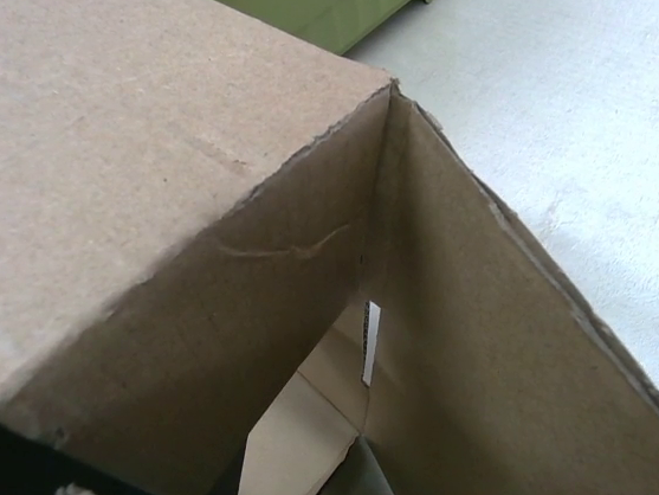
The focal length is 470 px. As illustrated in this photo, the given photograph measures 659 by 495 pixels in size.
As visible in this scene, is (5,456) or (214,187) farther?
(214,187)

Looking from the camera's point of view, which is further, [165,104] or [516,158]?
[516,158]

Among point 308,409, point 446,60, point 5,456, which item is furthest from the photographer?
point 446,60

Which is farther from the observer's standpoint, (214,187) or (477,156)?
(477,156)

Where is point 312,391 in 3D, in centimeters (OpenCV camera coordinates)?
(-0.7, 6.6, 21.6)

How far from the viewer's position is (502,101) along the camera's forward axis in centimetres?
26.5

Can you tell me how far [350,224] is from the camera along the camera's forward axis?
9.3 cm

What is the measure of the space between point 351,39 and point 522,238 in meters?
0.240

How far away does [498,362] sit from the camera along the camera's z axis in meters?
0.075

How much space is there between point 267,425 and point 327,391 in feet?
0.108

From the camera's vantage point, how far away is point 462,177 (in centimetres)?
7.1

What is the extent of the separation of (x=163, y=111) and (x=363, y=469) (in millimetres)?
172

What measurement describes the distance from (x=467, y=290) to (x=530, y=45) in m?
0.258

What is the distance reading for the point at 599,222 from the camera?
0.734ft

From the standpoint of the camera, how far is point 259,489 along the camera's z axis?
20.2cm

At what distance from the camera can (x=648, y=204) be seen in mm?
222

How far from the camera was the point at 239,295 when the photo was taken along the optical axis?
2.77 inches

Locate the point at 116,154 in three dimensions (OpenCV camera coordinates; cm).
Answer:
(-2.9, -1.3, 6.6)

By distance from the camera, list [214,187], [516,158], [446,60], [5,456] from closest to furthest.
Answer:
[5,456]
[214,187]
[516,158]
[446,60]

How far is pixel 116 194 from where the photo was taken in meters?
0.061

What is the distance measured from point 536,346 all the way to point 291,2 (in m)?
0.208

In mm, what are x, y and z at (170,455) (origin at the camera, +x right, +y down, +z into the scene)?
(-23, 30, 69)
